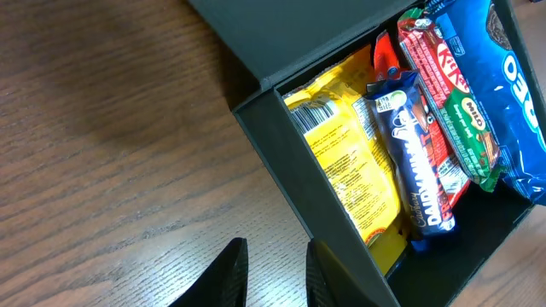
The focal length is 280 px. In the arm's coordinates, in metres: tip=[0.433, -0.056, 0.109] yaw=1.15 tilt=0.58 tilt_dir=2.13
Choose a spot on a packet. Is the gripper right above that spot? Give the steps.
Packet: at (327, 105)
Spot straight below the gripper: (218, 200)
Gap right in the image ~ 0.066 m
Gap up in the image ~ 0.069 m
Image right, in the arm's axes = (cos(yaw), sin(yaw)) = (cos(1.15), sin(1.15)) = (0.408, 0.913)
Image up, in the arm's axes = (-sin(yaw), cos(yaw)) = (-0.913, 0.408)
Move = gap right * image right + gap up * image up = 0.066 * (0.408, 0.913) + 0.069 * (-0.913, 0.408) = (-0.036, 0.088) m
New position = tip + move = (0.433, -0.056) + (-0.036, 0.088) = (0.397, 0.032) m
Length of the move = sqrt((-0.036)**2 + 0.088**2) = 0.095 m
Lined up (within 0.02 m)? 0.095 >= 0.02, so no
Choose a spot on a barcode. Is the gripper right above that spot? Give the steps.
Barcode: at (308, 116)
Spot straight below the gripper: (218, 200)
Gap right in the image ~ 0.052 m
Gap up in the image ~ 0.060 m
Image right, in the arm's axes = (cos(yaw), sin(yaw)) = (cos(1.15), sin(1.15)) = (0.408, 0.913)
Image up, in the arm's axes = (-sin(yaw), cos(yaw)) = (-0.913, 0.408)
Move = gap right * image right + gap up * image up = 0.052 * (0.408, 0.913) + 0.060 * (-0.913, 0.408) = (-0.034, 0.072) m
New position = tip + move = (0.433, -0.056) + (-0.034, 0.072) = (0.399, 0.016) m
Length of the move = sqrt((-0.034)**2 + 0.072**2) = 0.080 m
Lined up (within 0.02 m)? 0.080 >= 0.02, so no
